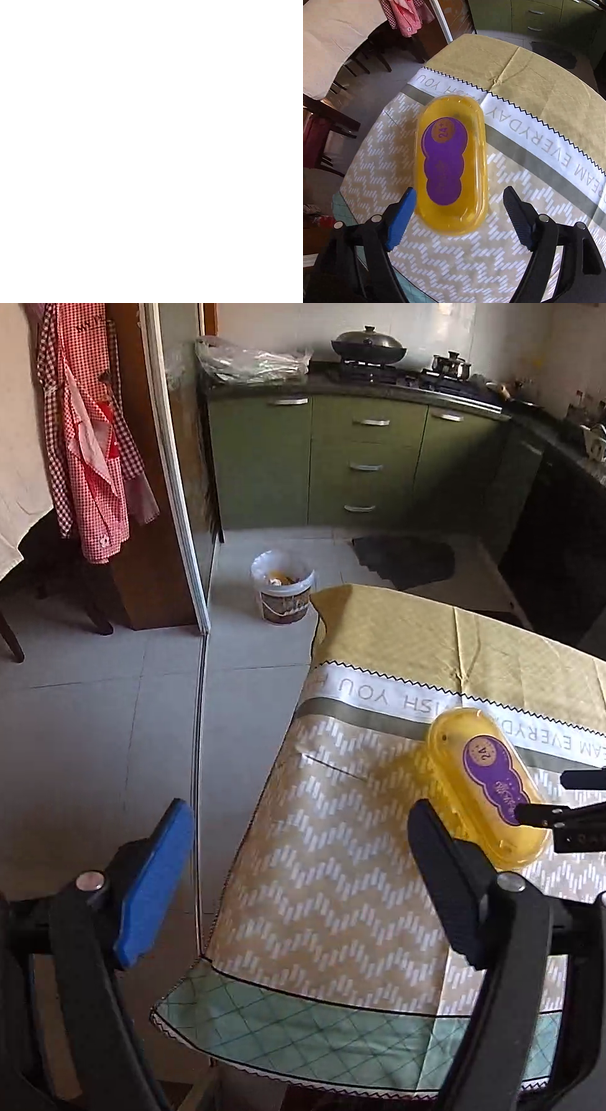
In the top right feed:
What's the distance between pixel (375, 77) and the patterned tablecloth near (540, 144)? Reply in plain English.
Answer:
Close to 189.5 cm.
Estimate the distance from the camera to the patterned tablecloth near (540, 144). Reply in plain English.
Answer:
It's about 15.2 cm away.
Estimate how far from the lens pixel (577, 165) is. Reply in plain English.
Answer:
13.2 cm.
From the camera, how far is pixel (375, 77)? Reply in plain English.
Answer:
Depth: 141.5 cm.
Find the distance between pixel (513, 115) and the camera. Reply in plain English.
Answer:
Maybe 17.0 cm.
